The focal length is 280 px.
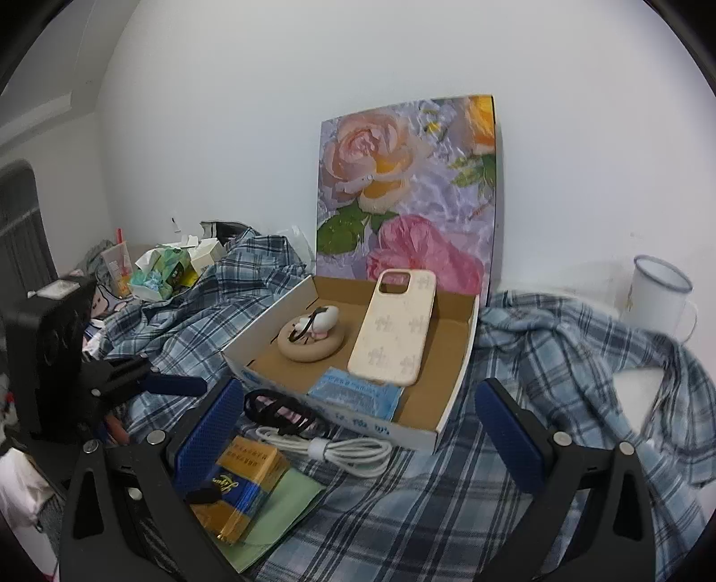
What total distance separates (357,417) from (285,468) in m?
0.071

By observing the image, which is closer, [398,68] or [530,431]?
[530,431]

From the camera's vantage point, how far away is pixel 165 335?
374 millimetres

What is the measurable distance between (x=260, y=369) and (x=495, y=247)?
15.35 inches

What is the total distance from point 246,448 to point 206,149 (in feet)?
2.650

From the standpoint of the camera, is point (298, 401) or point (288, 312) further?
point (288, 312)

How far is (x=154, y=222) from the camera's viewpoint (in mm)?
1046

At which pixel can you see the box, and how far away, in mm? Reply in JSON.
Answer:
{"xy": [426, 407], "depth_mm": 230}

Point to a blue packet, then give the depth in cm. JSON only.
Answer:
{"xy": [354, 392], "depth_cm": 21.8}

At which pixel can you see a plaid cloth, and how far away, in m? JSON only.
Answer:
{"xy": [560, 358], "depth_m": 0.202}

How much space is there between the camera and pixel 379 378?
0.259 meters

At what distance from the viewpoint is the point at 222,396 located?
0.085 metres

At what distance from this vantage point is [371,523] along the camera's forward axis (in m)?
0.141

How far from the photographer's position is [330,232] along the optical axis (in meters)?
0.458

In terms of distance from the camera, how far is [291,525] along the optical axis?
0.135 meters

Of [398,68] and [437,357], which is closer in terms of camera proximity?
[437,357]

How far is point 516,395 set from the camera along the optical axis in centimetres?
20.5

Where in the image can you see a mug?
(658, 291)

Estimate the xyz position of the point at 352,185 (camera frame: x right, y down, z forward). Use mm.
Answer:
(-7, -182, 414)

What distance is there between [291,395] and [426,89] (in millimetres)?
457

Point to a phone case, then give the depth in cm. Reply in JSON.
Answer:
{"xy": [394, 331], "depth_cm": 28.7}

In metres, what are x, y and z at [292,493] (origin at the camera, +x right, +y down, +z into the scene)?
(-0.046, 0.137, 0.155)

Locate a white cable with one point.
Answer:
(340,450)
